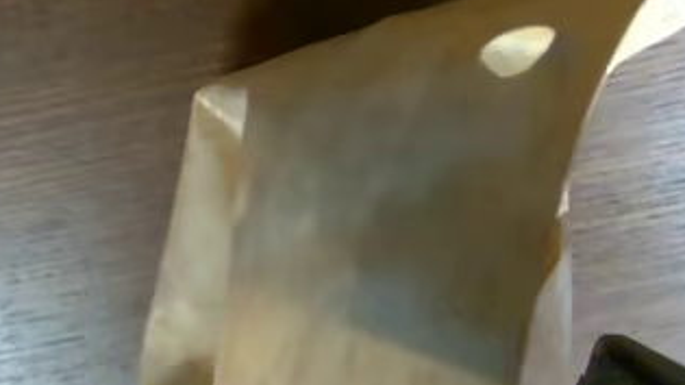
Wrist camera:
Prompt: i need the depth for the spot at pixel x=18, y=40
(in inches)
Response: approximately 5.2 inches

Prompt: Of the spot at pixel x=573, y=216 and the spot at pixel x=153, y=59, which sits deeper in the scene?
Response: the spot at pixel x=573, y=216

Prompt: How far does the spot at pixel x=573, y=216 sit from the spot at pixel x=153, y=59, in inches?
Response: approximately 3.8 inches

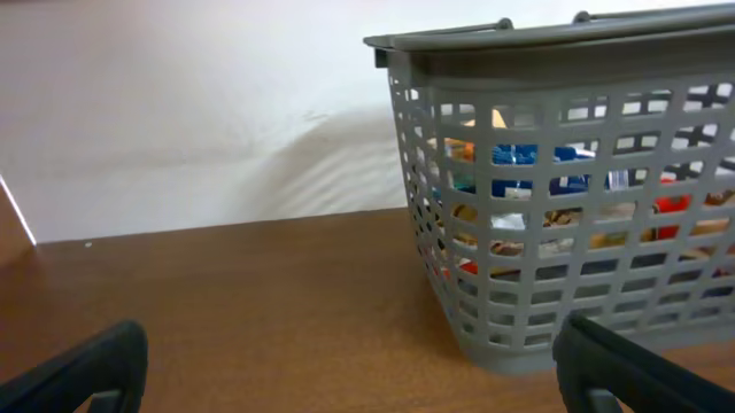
Prompt: i need the depth for the spot at pixel x=550, y=39
(in inches)
Response: approximately 6.4 inches

Prompt: Of the spot at pixel x=420, y=161 and the spot at pixel x=470, y=257, which sits deeper in the scene?
Response: the spot at pixel x=420, y=161

Prompt: How far does the spot at pixel x=633, y=371 sit from the spot at pixel x=420, y=161, in inches?
Response: approximately 9.9 inches

